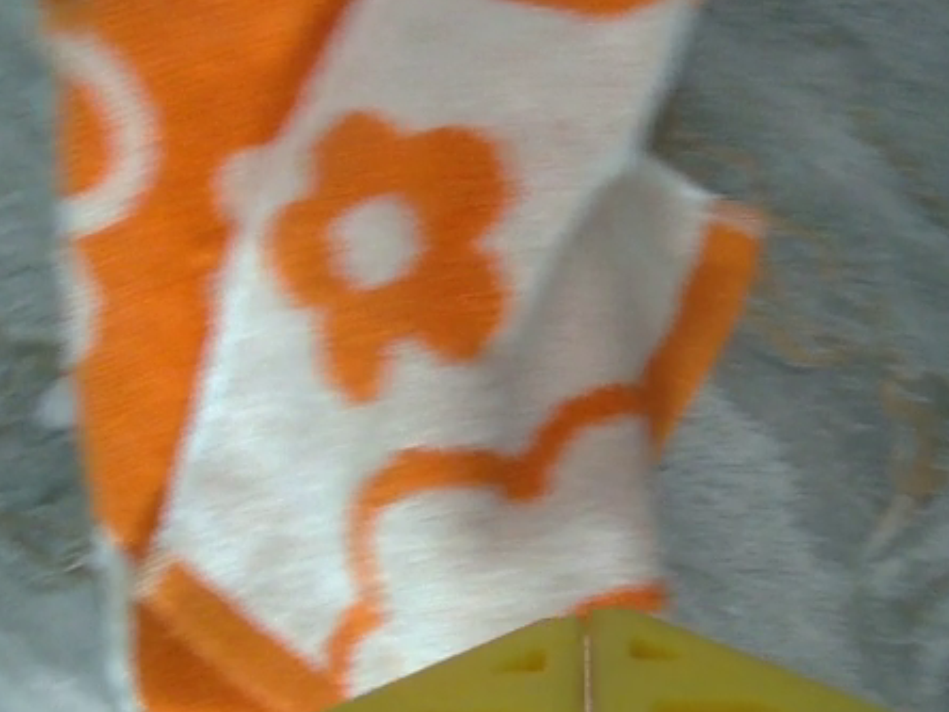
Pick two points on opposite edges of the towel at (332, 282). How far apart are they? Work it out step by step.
Physical size: about 14.6 cm
Opposite edges: (63, 286), (750, 278)
Size in the image = sqrt((750 - 63)^2 + (286 - 278)^2) = 687 px
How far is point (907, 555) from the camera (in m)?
0.194
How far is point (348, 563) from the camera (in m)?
0.157
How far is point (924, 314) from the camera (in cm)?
19.8
